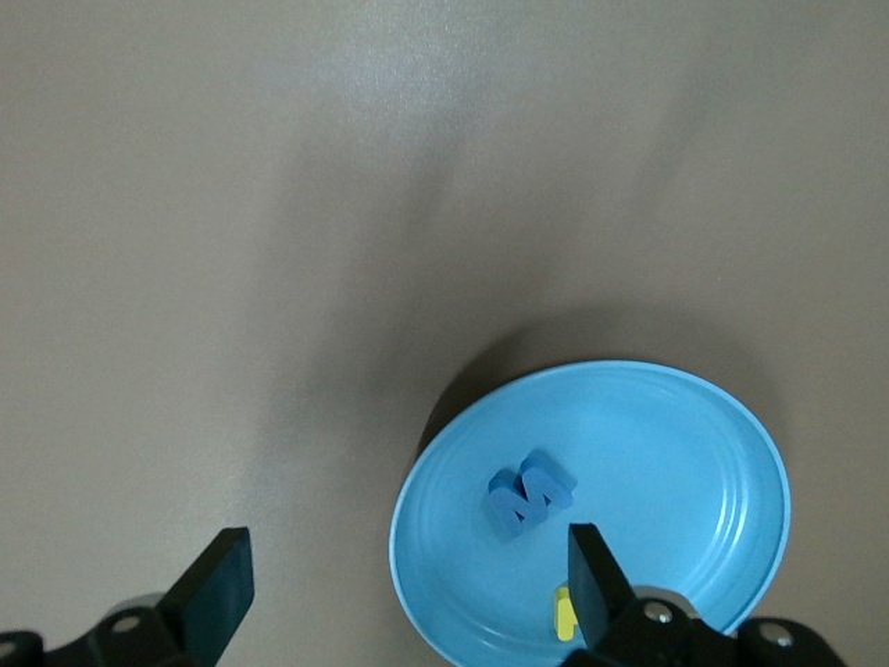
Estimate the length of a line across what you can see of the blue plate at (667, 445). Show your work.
True size ≈ 19.2 cm
Edge pixels: (388, 548), (785, 472)
Apparent size = √((785 - 388)² + (548 - 472)²) = 404 px
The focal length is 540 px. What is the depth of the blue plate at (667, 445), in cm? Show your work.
Depth = focal length · true size / apparent size = 540 · 19.2 / 404 = 25.7 cm
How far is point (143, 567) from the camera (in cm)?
28.5
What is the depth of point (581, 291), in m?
0.247
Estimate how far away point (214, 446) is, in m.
0.265
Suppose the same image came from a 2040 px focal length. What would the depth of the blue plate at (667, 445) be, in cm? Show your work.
Depth = focal length · true size / apparent size = 2040 · 19.2 / 404 = 97.0 cm
